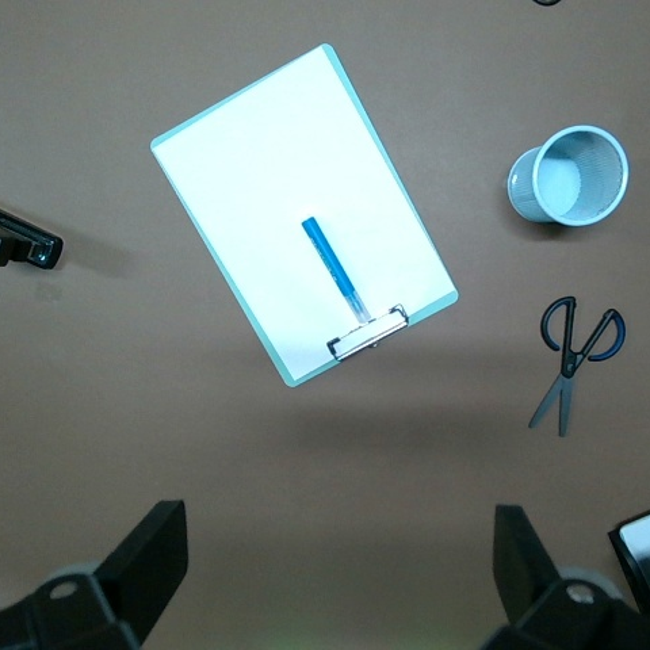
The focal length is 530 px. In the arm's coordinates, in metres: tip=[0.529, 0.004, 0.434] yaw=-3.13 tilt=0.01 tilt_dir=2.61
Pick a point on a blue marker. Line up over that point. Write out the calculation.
Blue marker: at (309, 224)
Where the gripper would land: (363, 334)
Error right in the image: about -0.056 m
Error up in the image: about 0.122 m
Image right, in the arm's axes = (cos(yaw), sin(yaw)) = (cos(-3.13), sin(-3.13)) = (-1.000, -0.012)
Image up, in the arm's axes = (-sin(yaw), cos(yaw)) = (0.012, -1.000)
Move = error right * image right + error up * image up = -0.056 * (-1.000, -0.012) + 0.122 * (0.012, -1.000) = (0.057, -0.121) m
Goal = tip + move = (0.529, 0.004) + (0.057, -0.121) = (0.586, -0.117) m
Length of the move = sqrt(0.057^2 + (-0.121)^2) = 0.134 m
Lined up already (within 0.02 m)? 0.134 >= 0.02, so no
